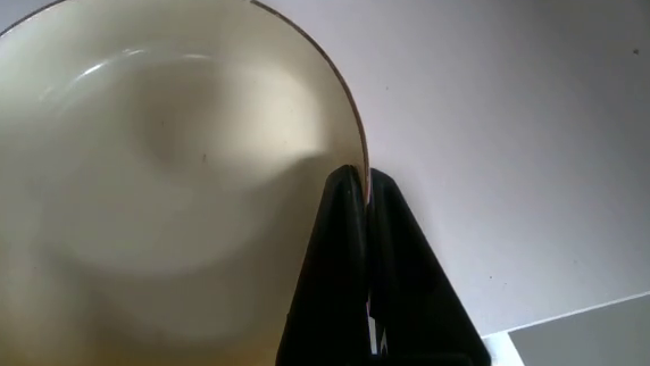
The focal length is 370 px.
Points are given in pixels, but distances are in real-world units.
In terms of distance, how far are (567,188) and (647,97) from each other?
0.051 meters

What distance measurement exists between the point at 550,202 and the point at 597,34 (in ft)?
0.239

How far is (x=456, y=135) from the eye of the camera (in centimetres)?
15.1

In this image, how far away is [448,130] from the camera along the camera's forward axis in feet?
0.496

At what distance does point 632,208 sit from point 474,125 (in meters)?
0.073

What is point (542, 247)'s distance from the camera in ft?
0.481

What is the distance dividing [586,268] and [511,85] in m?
0.080

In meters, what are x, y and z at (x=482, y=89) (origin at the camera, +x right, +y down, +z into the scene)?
(0.065, -0.039, 0.152)

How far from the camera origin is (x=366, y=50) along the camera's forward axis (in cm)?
15.6

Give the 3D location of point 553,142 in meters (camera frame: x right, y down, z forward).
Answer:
(0.094, -0.017, 0.150)

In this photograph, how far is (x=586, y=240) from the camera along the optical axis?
0.147 m

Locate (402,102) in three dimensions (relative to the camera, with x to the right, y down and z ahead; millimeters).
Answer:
(32, -33, 152)

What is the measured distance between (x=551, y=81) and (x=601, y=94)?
0.84 inches

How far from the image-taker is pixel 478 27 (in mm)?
155

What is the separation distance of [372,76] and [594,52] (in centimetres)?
9.3

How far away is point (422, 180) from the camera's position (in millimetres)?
150

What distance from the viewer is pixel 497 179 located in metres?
0.149

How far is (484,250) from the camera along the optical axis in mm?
147
